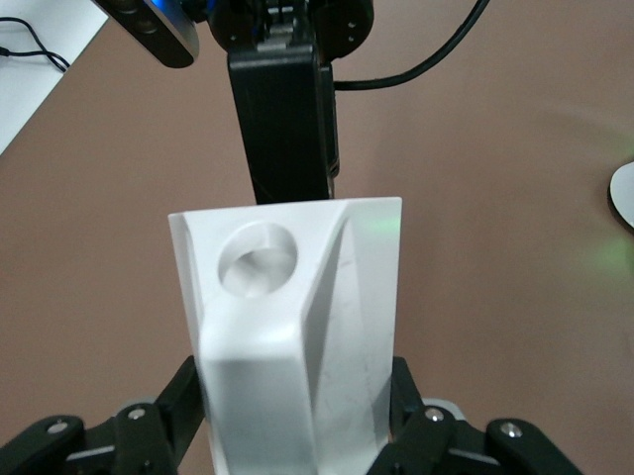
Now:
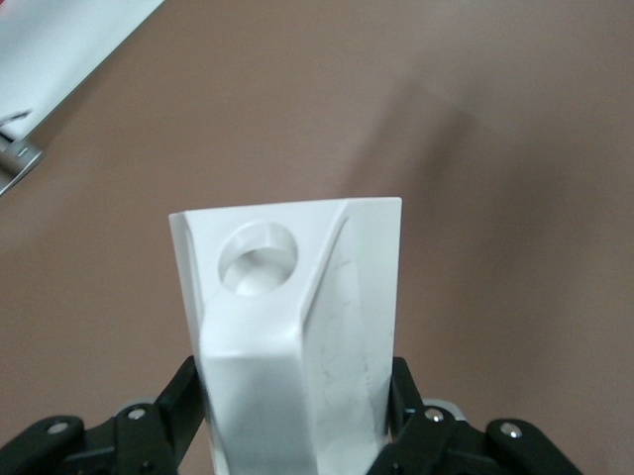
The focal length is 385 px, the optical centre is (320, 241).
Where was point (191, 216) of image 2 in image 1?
moved
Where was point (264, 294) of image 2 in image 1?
moved
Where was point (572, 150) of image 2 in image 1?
[446, 169]
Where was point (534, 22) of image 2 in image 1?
[388, 61]
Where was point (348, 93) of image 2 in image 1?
[225, 164]
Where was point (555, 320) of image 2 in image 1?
[463, 336]
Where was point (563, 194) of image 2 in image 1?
[446, 212]
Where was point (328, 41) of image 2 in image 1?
[198, 119]
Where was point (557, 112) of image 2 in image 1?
[425, 137]
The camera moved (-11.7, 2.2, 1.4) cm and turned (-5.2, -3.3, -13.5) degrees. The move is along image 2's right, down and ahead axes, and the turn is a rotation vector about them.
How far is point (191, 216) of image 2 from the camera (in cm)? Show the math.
Same point in image 1: it moved, so can't triangulate
Depth: about 13.6 cm
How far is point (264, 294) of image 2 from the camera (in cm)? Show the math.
Same point in image 1: it moved, so can't triangulate
Depth: about 12.4 cm
